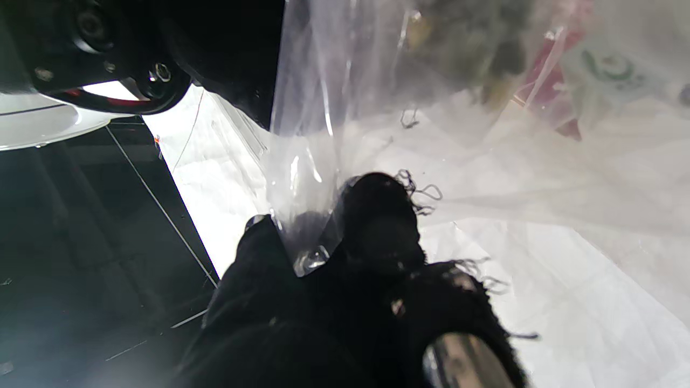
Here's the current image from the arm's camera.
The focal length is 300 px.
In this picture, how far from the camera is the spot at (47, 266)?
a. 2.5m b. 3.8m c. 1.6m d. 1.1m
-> c. 1.6m
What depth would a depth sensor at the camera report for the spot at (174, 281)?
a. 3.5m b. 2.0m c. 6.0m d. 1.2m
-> b. 2.0m
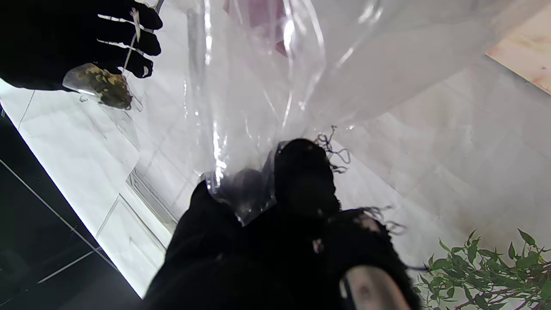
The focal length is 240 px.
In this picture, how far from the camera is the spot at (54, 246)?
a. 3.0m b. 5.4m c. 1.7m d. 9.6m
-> c. 1.7m
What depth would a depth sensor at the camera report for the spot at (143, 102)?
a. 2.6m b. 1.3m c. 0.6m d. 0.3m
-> c. 0.6m
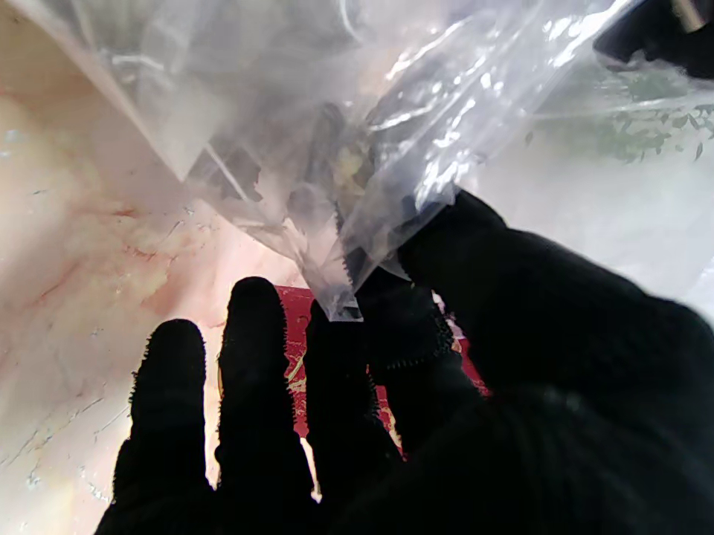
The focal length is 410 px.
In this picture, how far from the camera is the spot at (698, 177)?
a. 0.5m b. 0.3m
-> a. 0.5m
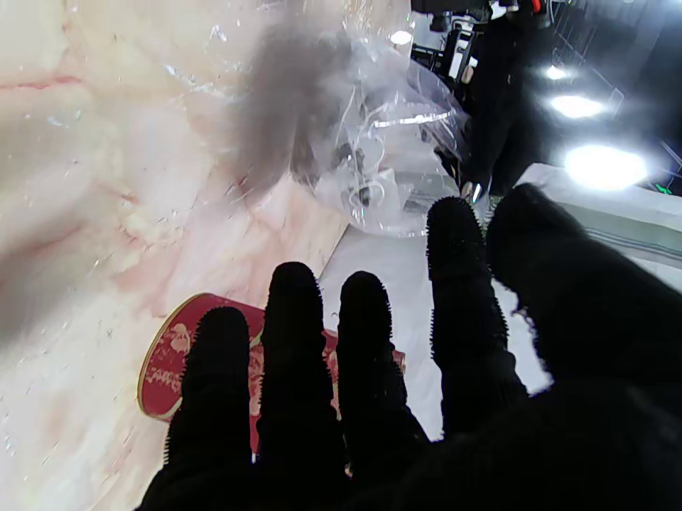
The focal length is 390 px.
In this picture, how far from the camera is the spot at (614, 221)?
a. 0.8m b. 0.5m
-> a. 0.8m
